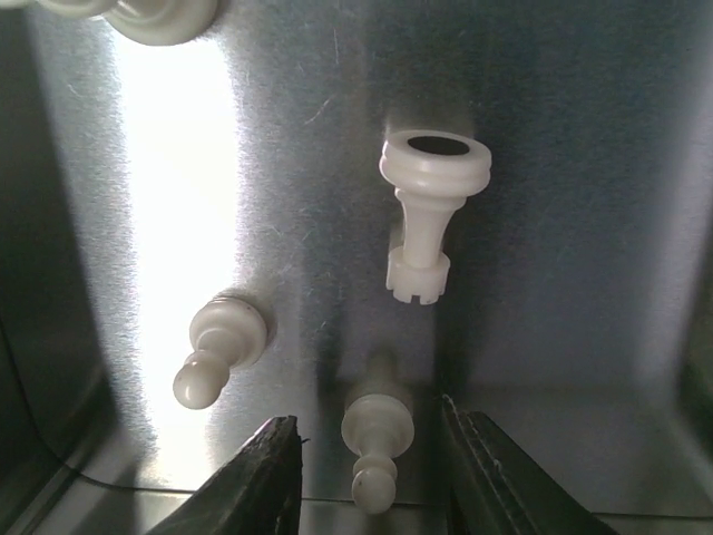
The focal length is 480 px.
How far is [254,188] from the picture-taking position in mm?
91

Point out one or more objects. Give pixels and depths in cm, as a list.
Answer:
- upright white pawn (377,437): 10.0 cm
- white rook (428,213): 7.7 cm

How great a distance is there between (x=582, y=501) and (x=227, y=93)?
0.393ft

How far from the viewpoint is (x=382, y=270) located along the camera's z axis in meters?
0.10

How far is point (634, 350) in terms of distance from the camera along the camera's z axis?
0.318ft

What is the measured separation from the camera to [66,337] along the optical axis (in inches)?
4.19

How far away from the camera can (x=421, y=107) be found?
3.26 inches

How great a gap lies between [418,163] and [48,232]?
0.08 meters

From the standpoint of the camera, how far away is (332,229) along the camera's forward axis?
0.304 ft

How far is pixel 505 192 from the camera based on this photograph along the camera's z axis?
3.44 inches

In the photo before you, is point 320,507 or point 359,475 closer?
point 359,475

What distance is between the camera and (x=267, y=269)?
0.318 feet

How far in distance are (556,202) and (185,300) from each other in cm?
7.6

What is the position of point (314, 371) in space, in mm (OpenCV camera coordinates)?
(-9, 23, 105)

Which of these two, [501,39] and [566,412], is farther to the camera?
[566,412]

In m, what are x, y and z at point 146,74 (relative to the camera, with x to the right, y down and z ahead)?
(-0.037, -0.034, 0.084)

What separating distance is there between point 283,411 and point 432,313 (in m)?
0.04

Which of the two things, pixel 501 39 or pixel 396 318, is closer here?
pixel 501 39
